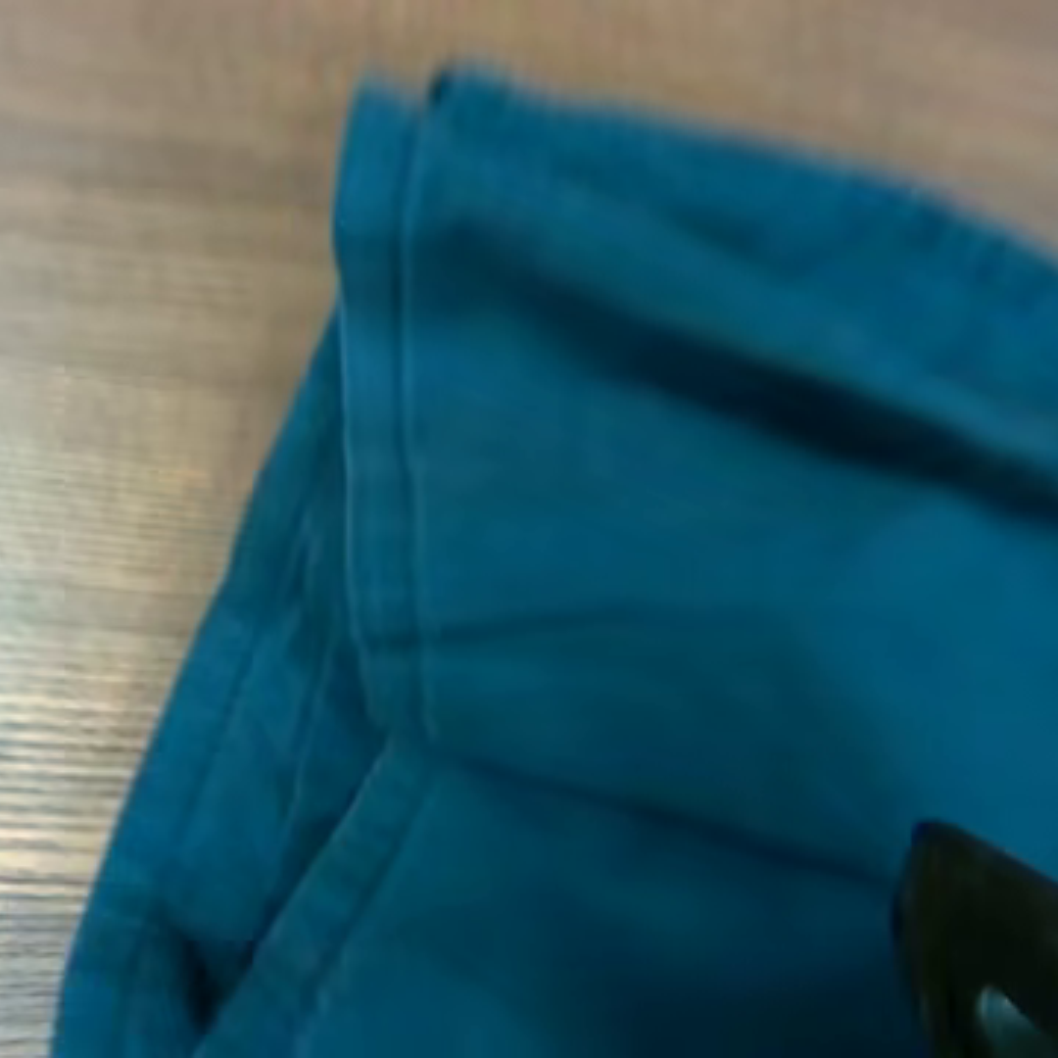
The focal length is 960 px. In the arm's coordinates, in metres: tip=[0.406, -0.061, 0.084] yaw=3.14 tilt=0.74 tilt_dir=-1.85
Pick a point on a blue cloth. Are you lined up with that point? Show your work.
Blue cloth: at (789, 542)
Where the gripper would land, going straight down: (319, 823)
Error right in the image ~ 0.095 m
Error up in the image ~ 0.057 m
Image right, in the arm's axes = (cos(yaw), sin(yaw)) = (cos(3.14), sin(3.14)) = (-1.000, 0.002)
Image up, in the arm's axes = (-sin(yaw), cos(yaw)) = (-0.002, -1.000)
Move = error right * image right + error up * image up = 0.095 * (-1.000, 0.002) + 0.057 * (-0.002, -1.000) = (-0.095, -0.057) m
Goal = tip + move = (0.406, -0.061) + (-0.095, -0.057) = (0.311, -0.118) m
Distance to move = sqrt((-0.095)**2 + (-0.057)**2) = 0.111 m
Lined up (within 0.02 m)? 0.111 >= 0.02, so no
